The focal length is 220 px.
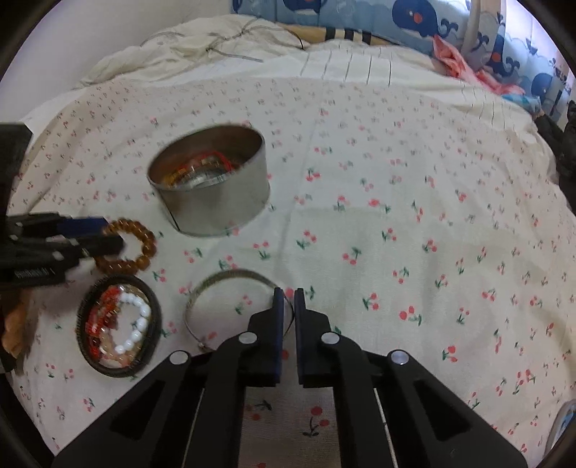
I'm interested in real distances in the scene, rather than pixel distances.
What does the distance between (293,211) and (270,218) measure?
18 millimetres

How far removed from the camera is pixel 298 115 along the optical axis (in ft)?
0.877

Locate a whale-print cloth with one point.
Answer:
(425,18)

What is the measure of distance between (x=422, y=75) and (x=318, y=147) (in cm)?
50.9

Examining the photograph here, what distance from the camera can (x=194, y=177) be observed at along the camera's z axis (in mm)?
183

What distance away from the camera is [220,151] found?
0.630 ft

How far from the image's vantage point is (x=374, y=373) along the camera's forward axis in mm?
64

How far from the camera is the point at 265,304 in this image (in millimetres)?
130

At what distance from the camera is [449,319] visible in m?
0.116

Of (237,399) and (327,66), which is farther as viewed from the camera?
(327,66)

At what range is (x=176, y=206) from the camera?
0.139 metres

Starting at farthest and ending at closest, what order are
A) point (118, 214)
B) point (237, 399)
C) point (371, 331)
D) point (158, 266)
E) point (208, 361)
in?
1. point (118, 214)
2. point (158, 266)
3. point (371, 331)
4. point (208, 361)
5. point (237, 399)

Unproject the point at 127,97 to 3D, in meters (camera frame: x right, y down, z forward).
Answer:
(-0.424, -0.380, 0.371)

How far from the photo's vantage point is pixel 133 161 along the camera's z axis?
0.216 m

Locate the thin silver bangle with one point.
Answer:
[230, 279]

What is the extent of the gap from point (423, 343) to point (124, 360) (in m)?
0.196

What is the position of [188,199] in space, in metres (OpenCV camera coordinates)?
(-0.066, -0.028, 0.133)

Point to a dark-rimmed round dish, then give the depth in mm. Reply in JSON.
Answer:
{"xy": [119, 324], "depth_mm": 119}

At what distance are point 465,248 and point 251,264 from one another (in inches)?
6.70

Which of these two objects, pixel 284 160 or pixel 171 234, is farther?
pixel 284 160
